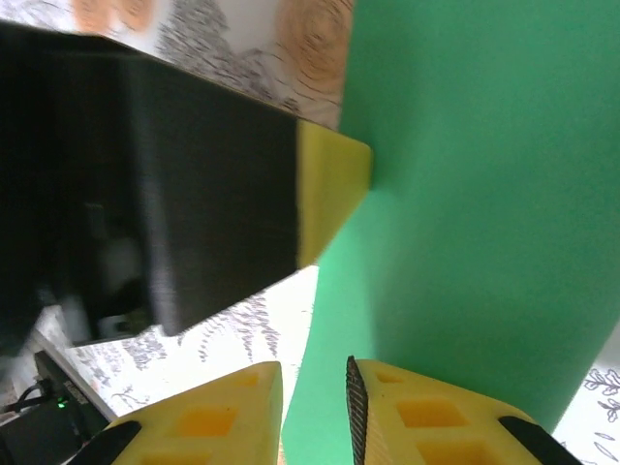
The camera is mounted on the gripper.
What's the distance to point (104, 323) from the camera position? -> Approximately 8.7 centimeters.
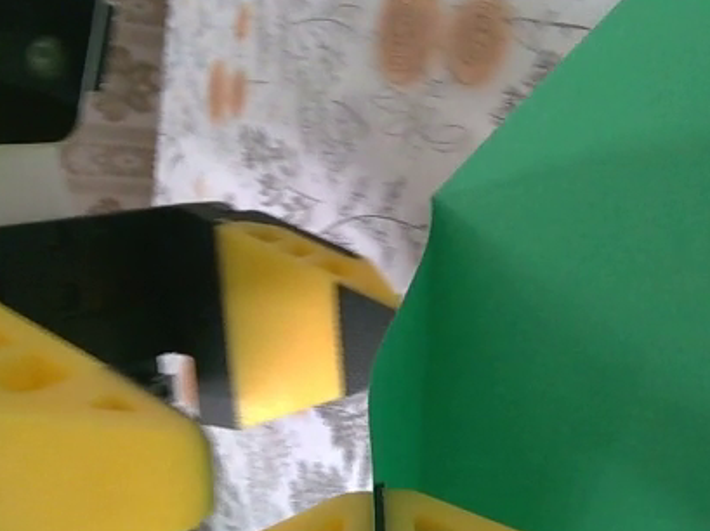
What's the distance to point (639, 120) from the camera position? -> Approximately 14.0 centimeters.
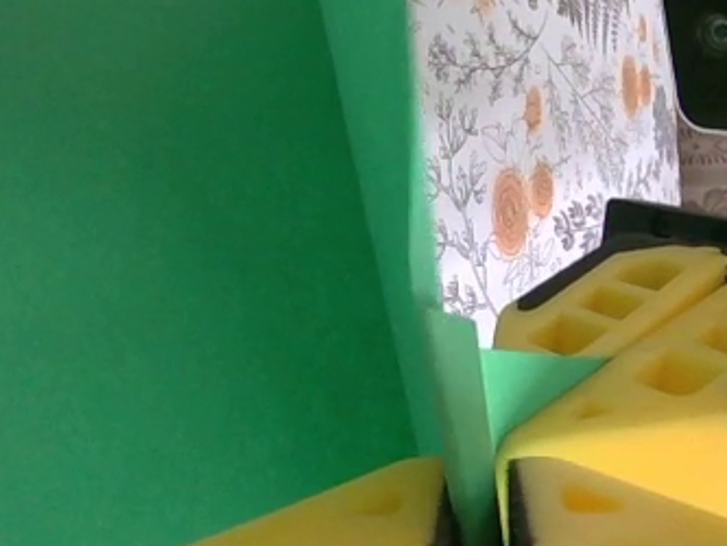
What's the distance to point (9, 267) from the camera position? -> Approximately 16.3 centimeters.
